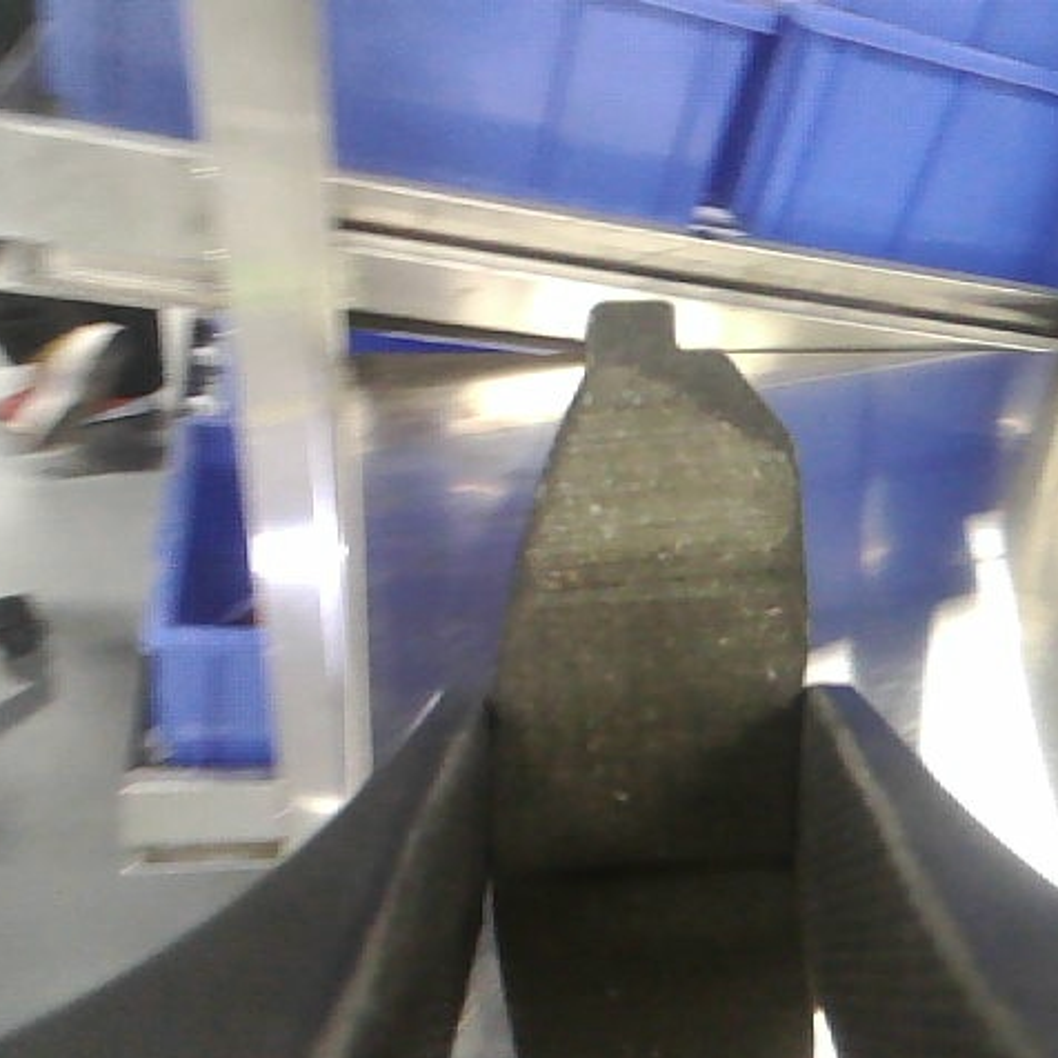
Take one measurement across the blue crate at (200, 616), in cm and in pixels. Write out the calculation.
Physical size ≈ 33.8 cm
Edge pixels: (183, 424), (214, 765)
Size in pixels = √((214 - 183)² + (765 - 424)²) = 342 px
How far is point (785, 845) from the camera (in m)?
0.116
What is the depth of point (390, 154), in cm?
75.7
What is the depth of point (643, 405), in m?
0.129
